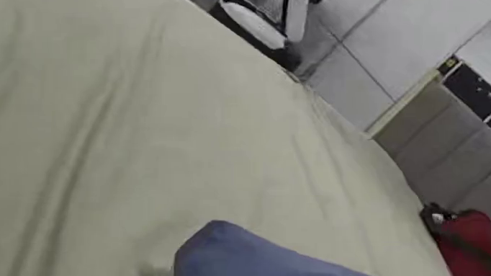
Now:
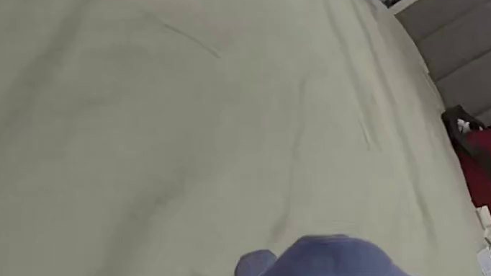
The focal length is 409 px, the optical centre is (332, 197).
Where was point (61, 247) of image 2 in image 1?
[133, 233]
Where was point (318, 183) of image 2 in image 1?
[271, 239]
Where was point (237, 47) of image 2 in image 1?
[216, 167]
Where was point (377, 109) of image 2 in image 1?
[334, 206]
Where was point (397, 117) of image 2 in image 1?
[357, 212]
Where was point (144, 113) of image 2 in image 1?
[166, 194]
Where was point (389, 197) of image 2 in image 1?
[336, 257]
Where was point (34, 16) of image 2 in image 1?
[113, 150]
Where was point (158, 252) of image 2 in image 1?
[173, 246]
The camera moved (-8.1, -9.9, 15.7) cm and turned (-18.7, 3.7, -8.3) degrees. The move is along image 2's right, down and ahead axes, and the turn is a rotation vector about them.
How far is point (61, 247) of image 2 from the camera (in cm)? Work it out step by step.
Same point in image 1: (133, 233)
Lens distortion: too large to triangulate
Depth by eye ≈ 10.3 cm
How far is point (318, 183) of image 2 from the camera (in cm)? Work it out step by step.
Same point in image 1: (271, 239)
Lens distortion: small
Corrected for the turn = (271, 239) rotated by (18.7, -3.7, 8.3) degrees = (246, 92)
Shift in y = 92 − 183 = -91 px
Pixels from centre = 92 − 197 = -105 px
Depth = (focal length × move down − pixels from centre × move ahead) ÷ shift = (409 × (-9.9) − (-105) × 15.7) ÷ (-91) = (-4049.1 − (-1648.5)) ÷ (-91) = -2400.6 ÷ (-91) = 26.4 cm
